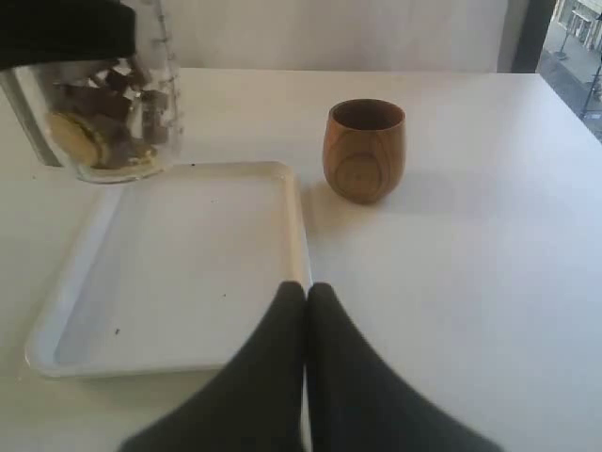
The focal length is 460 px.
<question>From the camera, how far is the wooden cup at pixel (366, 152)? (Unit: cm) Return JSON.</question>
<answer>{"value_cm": 41.3}</answer>
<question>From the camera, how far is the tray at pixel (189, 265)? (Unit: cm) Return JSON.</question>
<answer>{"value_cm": 38.1}</answer>
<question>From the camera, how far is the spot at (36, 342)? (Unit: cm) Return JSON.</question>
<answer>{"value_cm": 31.3}</answer>
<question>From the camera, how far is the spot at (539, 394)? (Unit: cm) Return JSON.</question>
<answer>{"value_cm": 28.6}</answer>
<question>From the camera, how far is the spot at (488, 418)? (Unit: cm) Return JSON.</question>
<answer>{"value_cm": 27.4}</answer>
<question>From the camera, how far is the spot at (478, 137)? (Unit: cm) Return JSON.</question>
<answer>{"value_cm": 56.2}</answer>
